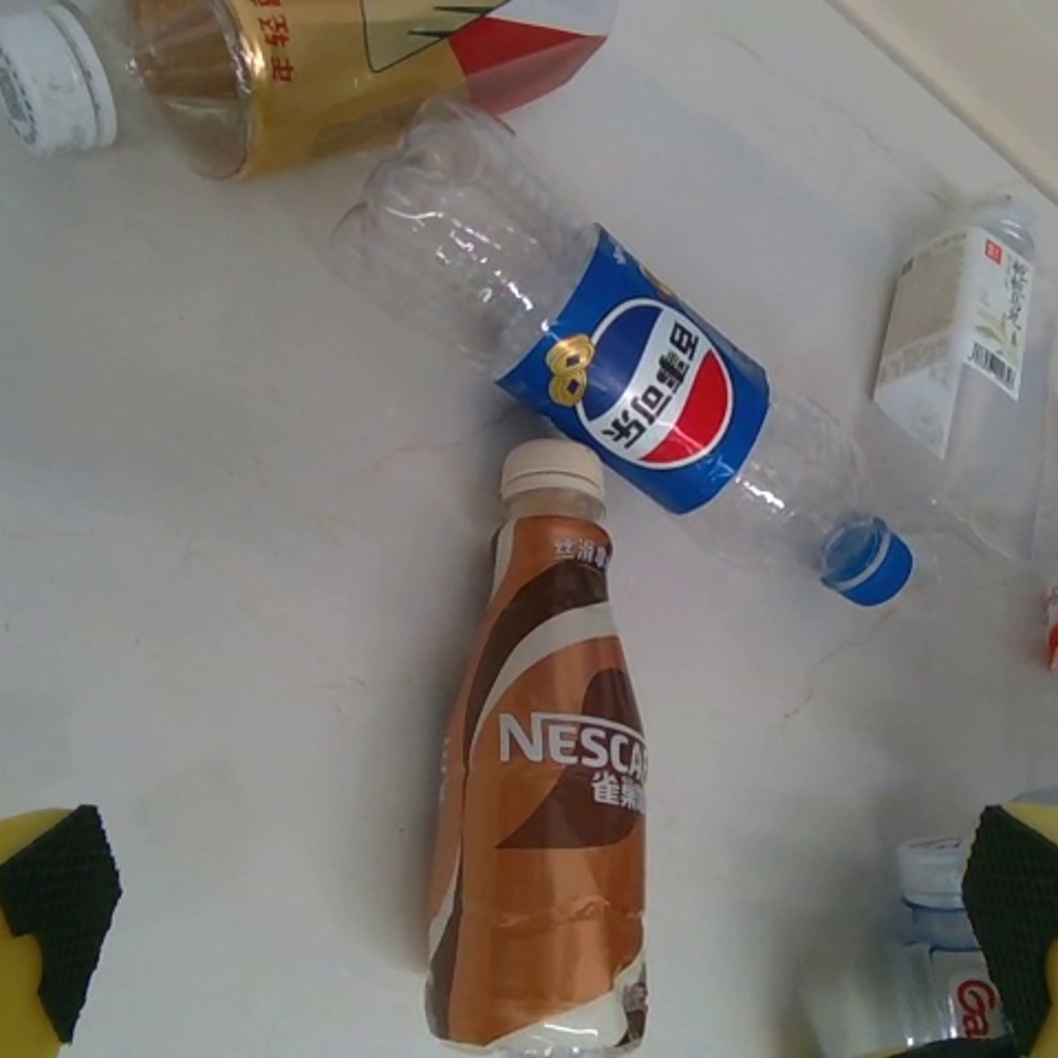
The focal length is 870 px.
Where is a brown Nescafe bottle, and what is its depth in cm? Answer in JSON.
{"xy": [541, 816], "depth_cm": 20.6}
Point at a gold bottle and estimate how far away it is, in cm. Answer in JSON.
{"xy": [320, 56], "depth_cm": 21.6}
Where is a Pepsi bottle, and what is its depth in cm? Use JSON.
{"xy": [662, 408], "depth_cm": 26.0}
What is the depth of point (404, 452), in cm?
27.0
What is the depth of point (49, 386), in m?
0.22
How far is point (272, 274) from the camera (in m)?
0.26
